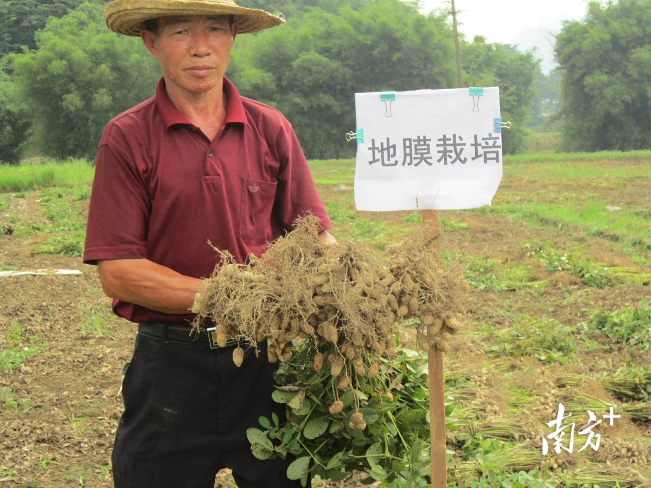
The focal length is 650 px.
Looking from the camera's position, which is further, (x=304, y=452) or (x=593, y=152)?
(x=593, y=152)

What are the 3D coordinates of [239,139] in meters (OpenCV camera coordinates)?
(-0.25, -0.30, 1.85)

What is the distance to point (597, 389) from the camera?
138 inches

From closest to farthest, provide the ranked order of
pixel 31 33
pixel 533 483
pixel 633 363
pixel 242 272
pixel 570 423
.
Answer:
pixel 242 272, pixel 533 483, pixel 570 423, pixel 633 363, pixel 31 33

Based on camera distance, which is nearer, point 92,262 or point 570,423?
point 92,262

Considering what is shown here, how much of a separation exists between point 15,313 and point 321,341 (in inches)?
178

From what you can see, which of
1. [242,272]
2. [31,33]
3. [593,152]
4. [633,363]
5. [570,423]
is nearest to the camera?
[242,272]

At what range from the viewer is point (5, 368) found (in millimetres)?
4164

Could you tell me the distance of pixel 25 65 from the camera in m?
30.3

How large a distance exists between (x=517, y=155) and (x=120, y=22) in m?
27.7

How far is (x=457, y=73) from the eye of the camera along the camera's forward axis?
38.8 meters

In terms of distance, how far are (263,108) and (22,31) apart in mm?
44803

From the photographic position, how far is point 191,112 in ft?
6.01

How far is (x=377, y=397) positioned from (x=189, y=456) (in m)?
0.56

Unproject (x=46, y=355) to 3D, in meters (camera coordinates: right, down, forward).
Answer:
(-1.90, 0.76, 4.42)

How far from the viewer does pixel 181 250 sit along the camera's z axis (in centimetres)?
177

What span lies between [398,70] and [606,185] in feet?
85.4

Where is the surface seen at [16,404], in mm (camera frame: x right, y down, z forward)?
(-1728, 895, 3617)

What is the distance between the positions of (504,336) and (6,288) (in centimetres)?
447

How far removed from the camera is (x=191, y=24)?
1767mm

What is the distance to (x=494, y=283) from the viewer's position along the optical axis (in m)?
6.03

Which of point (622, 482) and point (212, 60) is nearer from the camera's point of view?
point (212, 60)

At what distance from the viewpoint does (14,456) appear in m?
3.13
